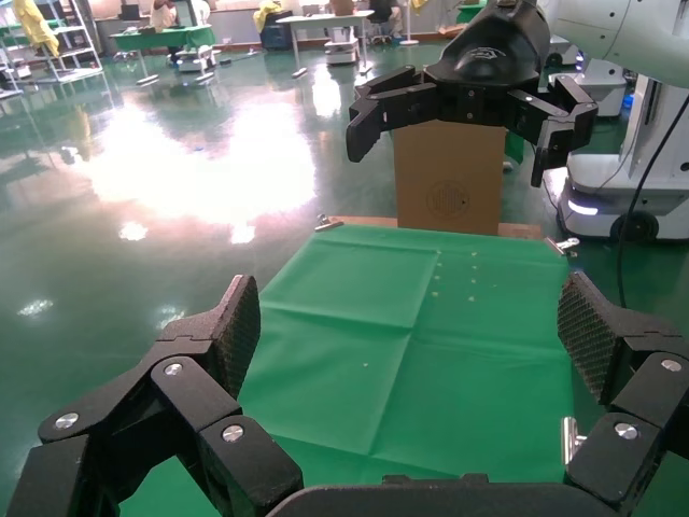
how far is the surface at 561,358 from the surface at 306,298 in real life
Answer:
Approximately 53.9 centimeters.
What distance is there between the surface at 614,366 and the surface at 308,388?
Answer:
They're about 74.3 centimeters apart.
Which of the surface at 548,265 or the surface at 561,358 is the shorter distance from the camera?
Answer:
The surface at 561,358 is in front.
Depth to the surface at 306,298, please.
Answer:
It's 105.0 centimeters away.
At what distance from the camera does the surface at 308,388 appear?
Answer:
It's about 82.0 centimeters away.
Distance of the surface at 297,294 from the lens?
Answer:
Approximately 106.7 centimeters.
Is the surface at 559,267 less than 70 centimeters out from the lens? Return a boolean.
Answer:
False
